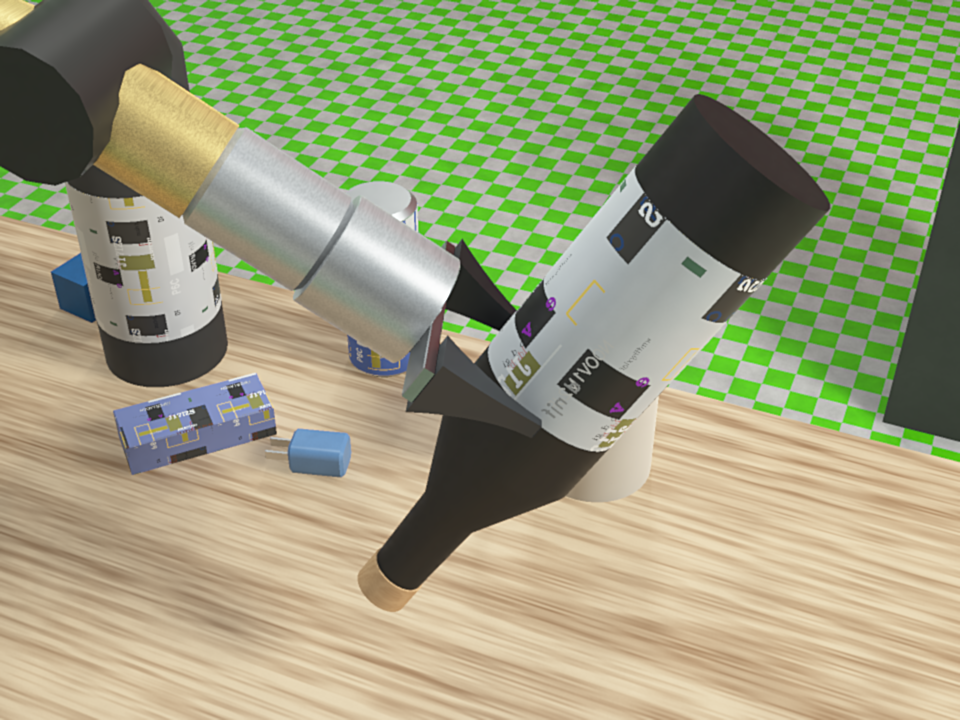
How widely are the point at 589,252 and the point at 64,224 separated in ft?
7.320

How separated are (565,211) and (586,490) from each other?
186.7 cm

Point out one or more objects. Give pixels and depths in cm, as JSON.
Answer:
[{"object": "box", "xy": [194, 423], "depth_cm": 85.0}, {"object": "bottle", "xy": [609, 330], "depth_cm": 56.4}]

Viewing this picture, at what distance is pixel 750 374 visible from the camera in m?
2.236

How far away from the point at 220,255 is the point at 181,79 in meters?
1.742

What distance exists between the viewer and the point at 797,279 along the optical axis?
8.065 ft

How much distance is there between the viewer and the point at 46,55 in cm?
51.6

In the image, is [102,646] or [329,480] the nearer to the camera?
[102,646]

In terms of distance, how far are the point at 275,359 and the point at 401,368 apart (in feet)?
0.313

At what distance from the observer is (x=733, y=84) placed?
121.55 inches

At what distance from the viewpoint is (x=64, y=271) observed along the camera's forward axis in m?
0.970

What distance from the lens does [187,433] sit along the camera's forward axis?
0.846 meters

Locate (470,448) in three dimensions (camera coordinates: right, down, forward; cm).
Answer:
(-0.4, 4.1, 60.5)

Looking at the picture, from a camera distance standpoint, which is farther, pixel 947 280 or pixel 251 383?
pixel 947 280

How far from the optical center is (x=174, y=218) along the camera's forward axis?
844 millimetres

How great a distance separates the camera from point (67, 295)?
97.4cm

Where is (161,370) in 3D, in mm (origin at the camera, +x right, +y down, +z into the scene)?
(-222, 7, 908)

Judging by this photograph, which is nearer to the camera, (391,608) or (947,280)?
(391,608)
